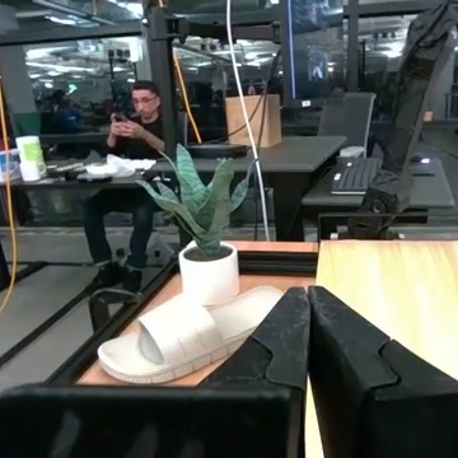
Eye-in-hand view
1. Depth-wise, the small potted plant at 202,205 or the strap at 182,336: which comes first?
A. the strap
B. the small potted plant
A
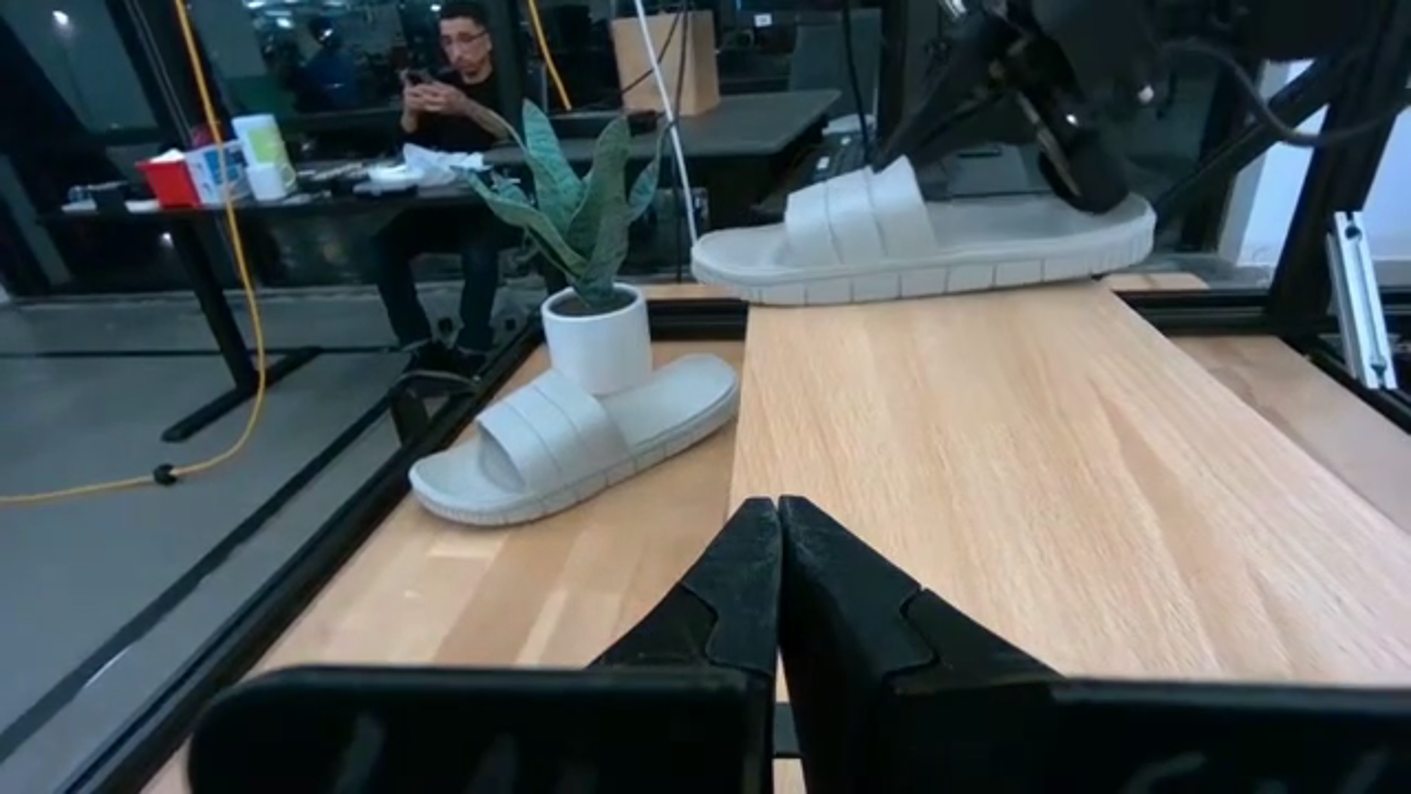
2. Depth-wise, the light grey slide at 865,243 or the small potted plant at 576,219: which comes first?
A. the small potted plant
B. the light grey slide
B
